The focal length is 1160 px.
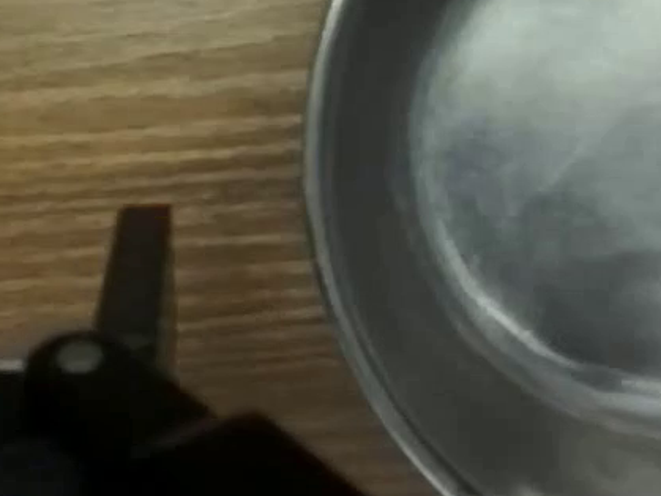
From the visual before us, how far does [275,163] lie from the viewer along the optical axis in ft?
0.661

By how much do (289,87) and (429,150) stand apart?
0.027 m

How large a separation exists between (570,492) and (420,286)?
39mm

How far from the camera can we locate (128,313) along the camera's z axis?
128 millimetres

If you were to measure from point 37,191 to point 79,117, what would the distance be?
0.050 feet

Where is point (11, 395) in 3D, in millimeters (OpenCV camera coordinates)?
(-33, 15, 119)

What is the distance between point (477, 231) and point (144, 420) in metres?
0.101

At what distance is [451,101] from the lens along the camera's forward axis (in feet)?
0.642

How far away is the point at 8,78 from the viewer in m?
0.200

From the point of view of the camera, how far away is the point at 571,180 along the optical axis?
0.197m

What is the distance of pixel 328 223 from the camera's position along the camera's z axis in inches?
6.15

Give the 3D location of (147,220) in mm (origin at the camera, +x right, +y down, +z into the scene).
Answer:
(-24, -4, 151)

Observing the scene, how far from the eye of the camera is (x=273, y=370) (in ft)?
0.674

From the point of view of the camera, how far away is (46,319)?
0.206 metres

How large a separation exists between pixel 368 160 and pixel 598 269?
0.047 meters

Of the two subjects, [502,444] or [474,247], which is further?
[474,247]

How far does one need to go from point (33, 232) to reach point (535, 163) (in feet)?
0.290

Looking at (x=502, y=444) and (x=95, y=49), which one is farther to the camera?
(x=95, y=49)

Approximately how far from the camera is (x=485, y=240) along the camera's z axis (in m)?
0.198

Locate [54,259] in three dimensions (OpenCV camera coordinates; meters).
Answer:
(-0.049, 0.002, 0.204)
